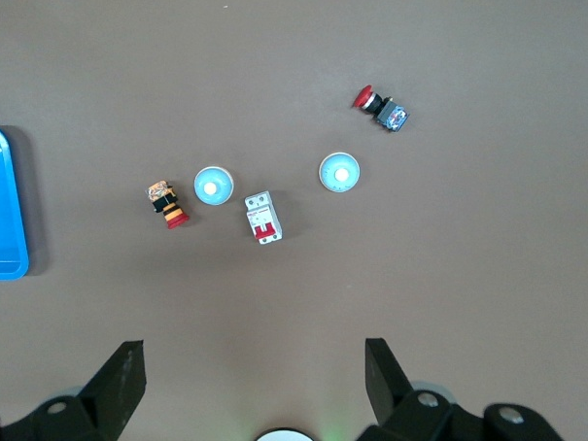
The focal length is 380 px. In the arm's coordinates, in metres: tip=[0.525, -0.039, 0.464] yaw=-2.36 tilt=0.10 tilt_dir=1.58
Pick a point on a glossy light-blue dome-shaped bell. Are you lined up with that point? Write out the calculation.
Glossy light-blue dome-shaped bell: pixel (213, 181)
Going straight down, the gripper lands at: (290, 192)
Offset right in the image ≈ -0.117 m
Offset up in the image ≈ 0.024 m
Image right, in the arm's axes = (cos(yaw), sin(yaw)) = (cos(-2.36), sin(-2.36)) = (-0.710, -0.704)
Image up, in the arm's axes = (-sin(yaw), cos(yaw)) = (0.704, -0.710)
Move = offset right * image right + offset up * image up = -0.117 * (-0.710, -0.704) + 0.024 * (0.704, -0.710) = (0.100, 0.065) m
New position = tip + move = (0.525, -0.039) + (0.100, 0.065) = (0.625, 0.026) m
Length of the move = sqrt(0.100^2 + 0.065^2) = 0.119 m
Lined up (within 0.02 m)? 0.119 >= 0.02, so no
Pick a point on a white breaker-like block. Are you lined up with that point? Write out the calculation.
White breaker-like block: pixel (264, 224)
Going straight down, the gripper lands at: (290, 192)
Offset right in the image ≈ -0.036 m
Offset up in the image ≈ -0.040 m
Image right, in the arm's axes = (cos(yaw), sin(yaw)) = (cos(-2.36), sin(-2.36)) = (-0.710, -0.704)
Image up, in the arm's axes = (-sin(yaw), cos(yaw)) = (0.704, -0.710)
Move = offset right * image right + offset up * image up = -0.036 * (-0.710, -0.704) + (-0.040) * (0.704, -0.710) = (-0.003, 0.054) m
New position = tip + move = (0.525, -0.039) + (-0.003, 0.054) = (0.522, 0.015) m
Length of the move = sqrt((-0.003)^2 + 0.054^2) = 0.054 m
Lined up (within 0.02 m)? 0.054 >= 0.02, so no
